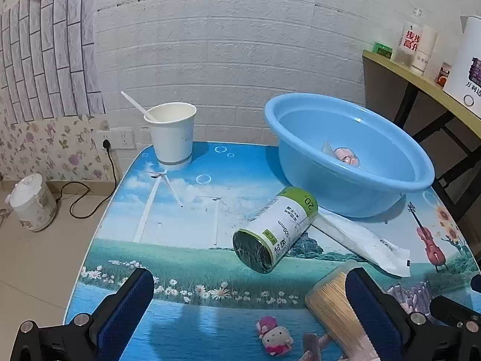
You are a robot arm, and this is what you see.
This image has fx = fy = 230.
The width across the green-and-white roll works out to 0.04 m.
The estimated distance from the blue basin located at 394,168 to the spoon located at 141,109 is 0.40 m.
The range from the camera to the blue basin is 0.32 m.
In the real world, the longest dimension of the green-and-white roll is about 0.10 m.
